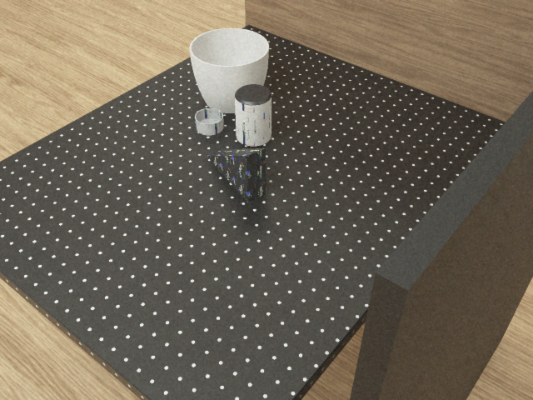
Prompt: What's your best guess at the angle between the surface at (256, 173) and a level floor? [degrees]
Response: approx. 90 degrees

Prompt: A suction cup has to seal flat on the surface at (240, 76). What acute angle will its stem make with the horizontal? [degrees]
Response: approx. 4 degrees

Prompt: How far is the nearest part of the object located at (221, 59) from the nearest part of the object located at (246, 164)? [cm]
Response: approx. 12 cm

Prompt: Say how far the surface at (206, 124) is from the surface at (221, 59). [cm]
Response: approx. 22 cm

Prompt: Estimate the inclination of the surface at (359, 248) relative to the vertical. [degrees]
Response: approx. 90 degrees

